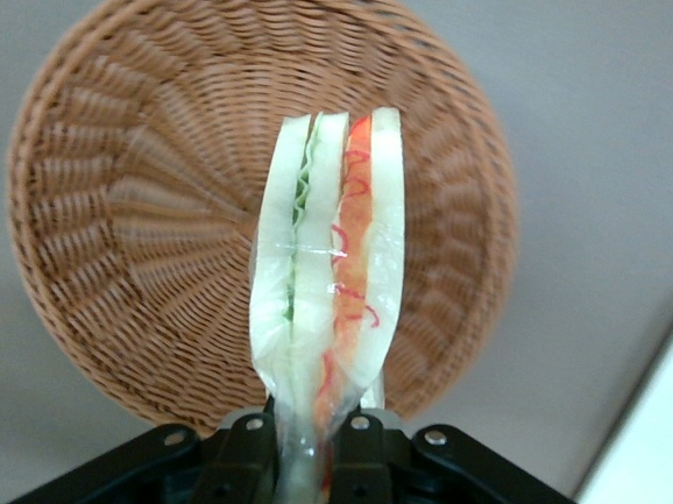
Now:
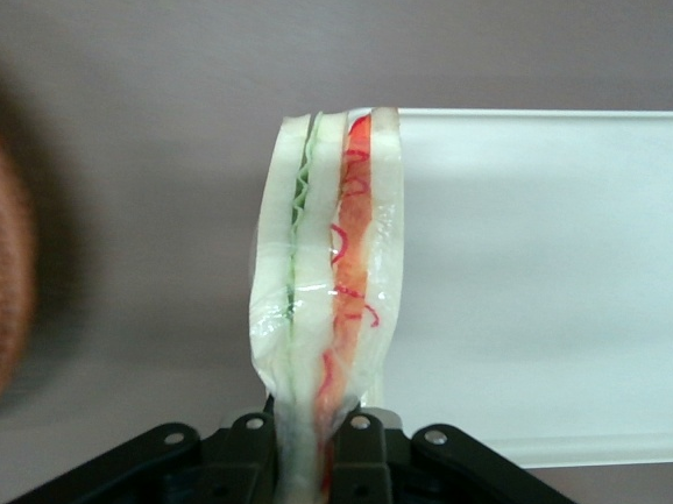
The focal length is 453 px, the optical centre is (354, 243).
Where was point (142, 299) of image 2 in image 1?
[484, 370]
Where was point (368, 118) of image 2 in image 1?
moved
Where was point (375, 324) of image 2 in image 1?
moved
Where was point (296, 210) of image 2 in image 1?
moved
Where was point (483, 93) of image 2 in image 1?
out of view
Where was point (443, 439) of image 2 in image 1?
on the gripper
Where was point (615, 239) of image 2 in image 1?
out of view
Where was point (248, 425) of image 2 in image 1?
on the gripper
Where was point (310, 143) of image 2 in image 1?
moved
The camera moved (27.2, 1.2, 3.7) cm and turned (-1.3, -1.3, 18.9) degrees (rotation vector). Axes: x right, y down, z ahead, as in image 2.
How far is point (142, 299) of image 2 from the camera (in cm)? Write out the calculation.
Match in image 1: (484, 370)
Lens distortion: small
With the camera's turn undone = (484, 370) rotated by (1.3, 1.3, -18.9) degrees = (527, 309)
Shift in x = 527 − 142 = 385 px
Pixels from centre = 527 − 354 = 173 px
Depth = (focal length × move right − pixels from centre × move ahead) / shift = (453 × 27.2 − 173 × 3.7) / 385 = (12321.6 − 640.1) / 385 = 11681.5 / 385 = 30.3 cm
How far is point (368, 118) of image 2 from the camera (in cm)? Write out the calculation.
Match in image 1: it moved, so can't triangulate
Depth ≈ 17.2 cm
